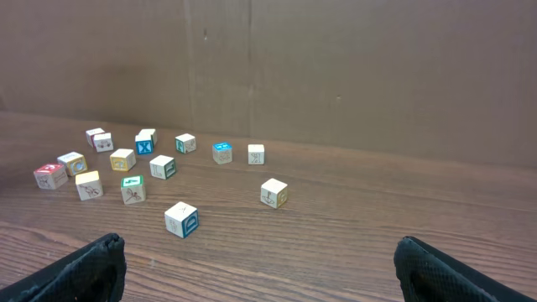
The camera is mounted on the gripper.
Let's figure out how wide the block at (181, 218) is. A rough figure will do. around 2 inches
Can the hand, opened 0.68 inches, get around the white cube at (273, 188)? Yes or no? no
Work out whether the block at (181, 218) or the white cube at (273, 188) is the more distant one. the white cube
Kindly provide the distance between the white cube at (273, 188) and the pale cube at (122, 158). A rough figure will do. around 11 inches
